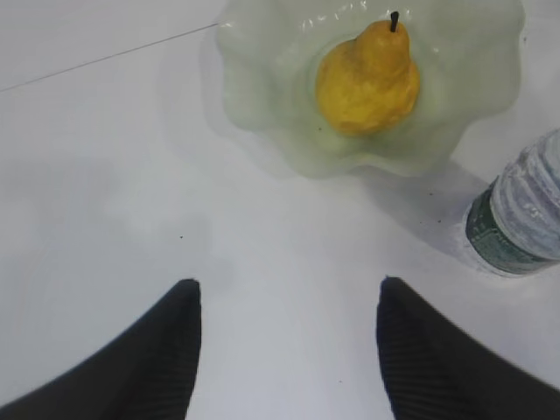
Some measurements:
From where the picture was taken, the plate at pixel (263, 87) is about 348mm away.
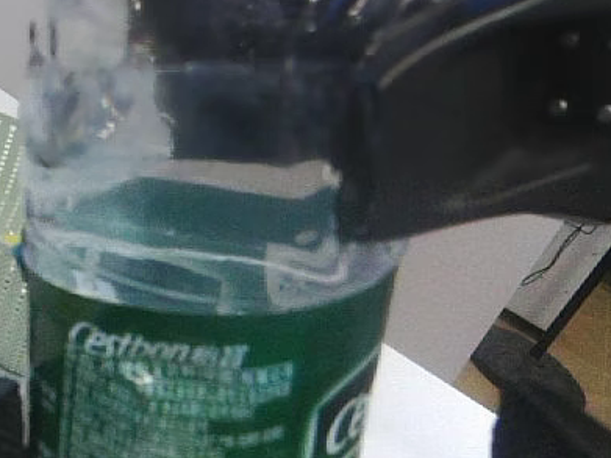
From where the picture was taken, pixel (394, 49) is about 86mm away.
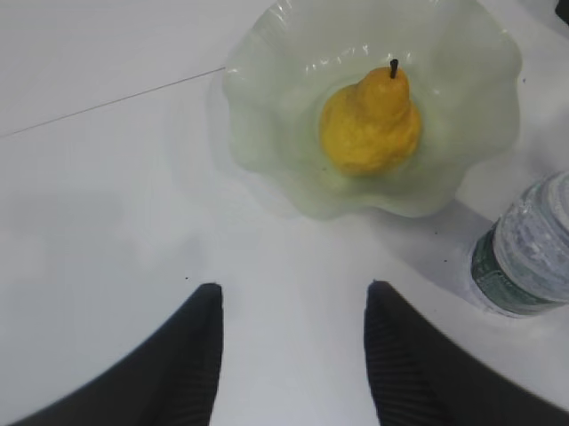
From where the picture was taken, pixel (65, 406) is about 66mm away.
